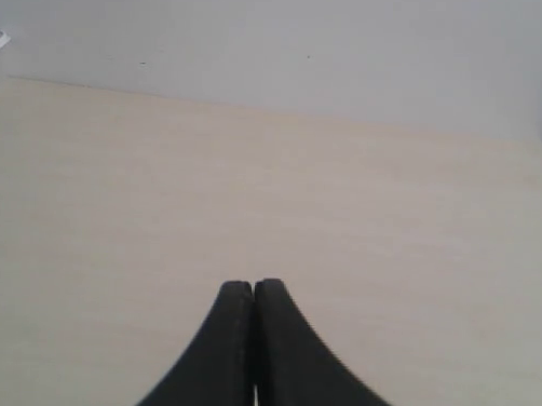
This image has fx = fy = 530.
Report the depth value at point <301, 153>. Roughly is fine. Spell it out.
sixty centimetres
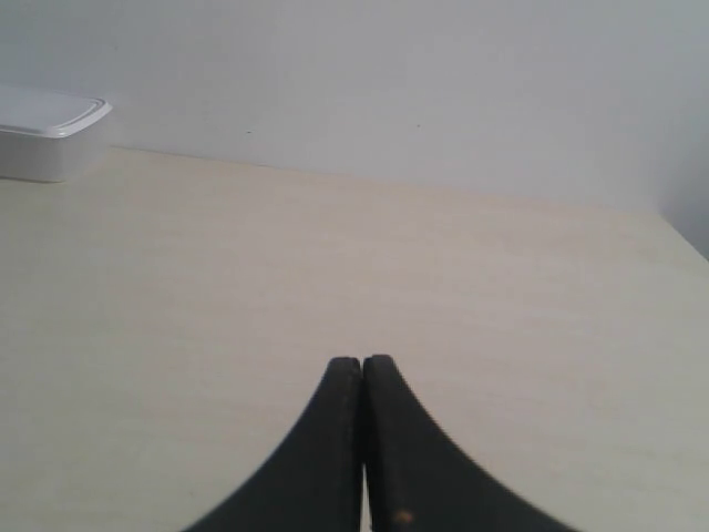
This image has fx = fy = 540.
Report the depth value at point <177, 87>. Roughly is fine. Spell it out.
sixty-three centimetres
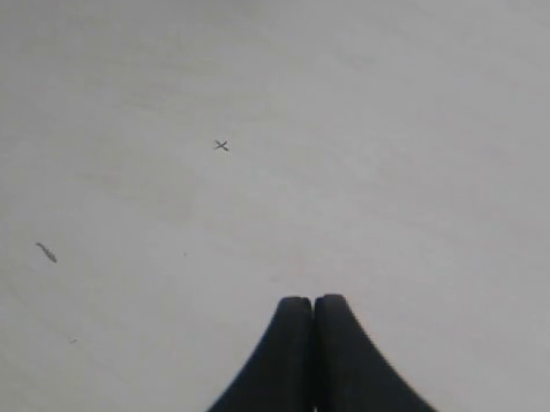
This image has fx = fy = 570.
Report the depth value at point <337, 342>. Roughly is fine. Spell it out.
ten centimetres
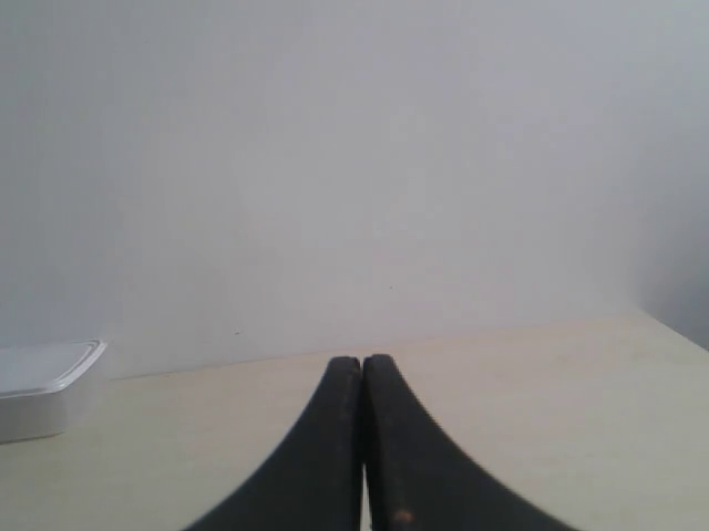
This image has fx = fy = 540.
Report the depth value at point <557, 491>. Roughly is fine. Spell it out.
forty-three centimetres
